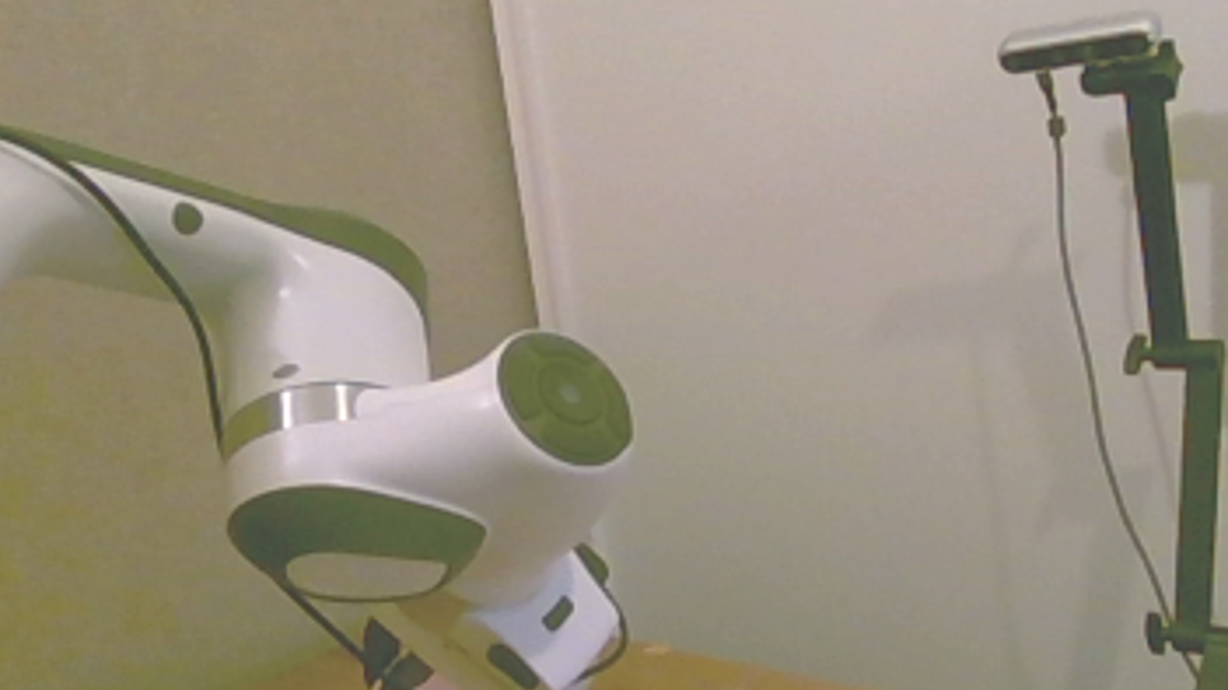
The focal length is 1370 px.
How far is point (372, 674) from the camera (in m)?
0.845
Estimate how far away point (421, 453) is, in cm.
57.9
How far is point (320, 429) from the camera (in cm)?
57.7
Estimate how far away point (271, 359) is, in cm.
59.8
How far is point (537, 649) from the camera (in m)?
0.697
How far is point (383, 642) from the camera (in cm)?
81.3
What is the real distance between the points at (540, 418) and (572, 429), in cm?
1.5
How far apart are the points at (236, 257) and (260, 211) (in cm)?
2.5
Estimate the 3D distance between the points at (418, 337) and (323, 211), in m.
0.072
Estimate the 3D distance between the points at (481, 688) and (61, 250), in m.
0.331
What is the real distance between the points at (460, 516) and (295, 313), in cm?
11.6
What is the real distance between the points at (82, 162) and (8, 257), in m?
0.064
